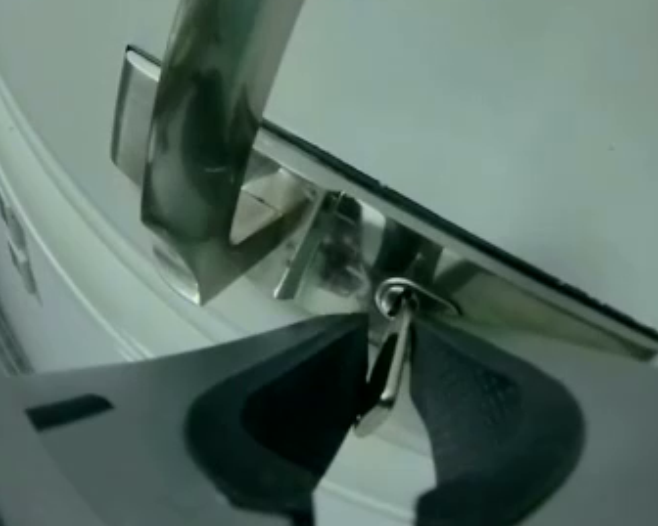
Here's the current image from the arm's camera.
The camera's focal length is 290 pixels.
Question: What distance is the point at (525, 143) from the camera at? Round it.
Answer: 3 inches.

Question: Which lies at the greater depth: the long brushed-steel lock plate seen at (545, 296) or the point at (192, 216)?
Answer: The long brushed-steel lock plate seen at (545, 296).

Question: Distance of the long brushed-steel lock plate seen at (545, 296) relative to the shiny curved lever handle seen at (243, 4)? Round it.
Answer: 5 inches.

Question: How much further away from here is the point at (312, 51) than the shiny curved lever handle seen at (243, 4)? Round it.
Answer: 2 inches.

Question: How far from the camera would you say the point at (151, 349) is? Round it.
Answer: 9 inches.

Question: Which is nearer in depth, the point at (404, 145) or the point at (259, 122)?
Answer: The point at (259, 122).

Question: Guess how far the point at (568, 18) is from the lens. Round it.
Answer: 2 inches.

